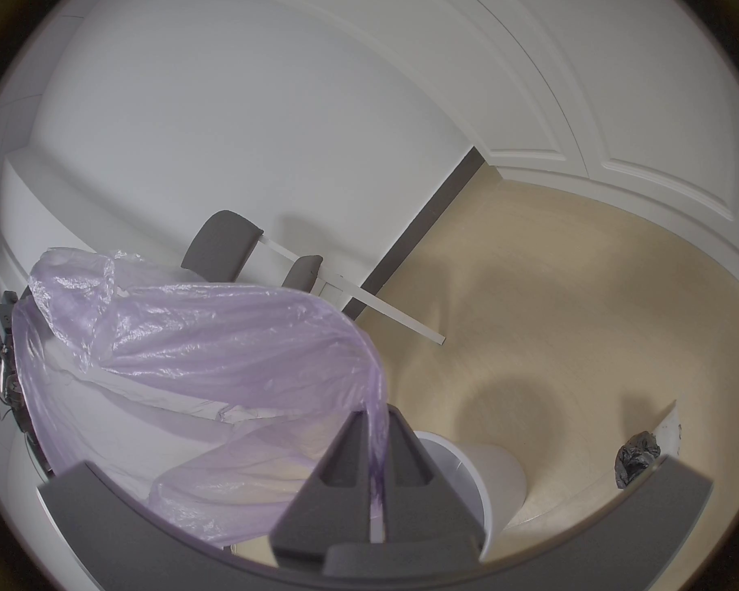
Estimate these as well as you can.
Query: what is distance of the spot at x=421, y=306 to the camera
Measure in inches.
Result: 29.5 inches
Query: How far is it from the spot at x=449, y=133 over to the spot at x=423, y=369? Measure in inches.
Result: 37.0 inches
Query: What distance separates the spot at x=423, y=369 from the camera? Measure in inches.
Result: 23.9 inches
Query: Is the spot at x=453, y=433 farther from the camera than the spot at x=360, y=123, or is it the other way around?
Result: The spot at x=360, y=123
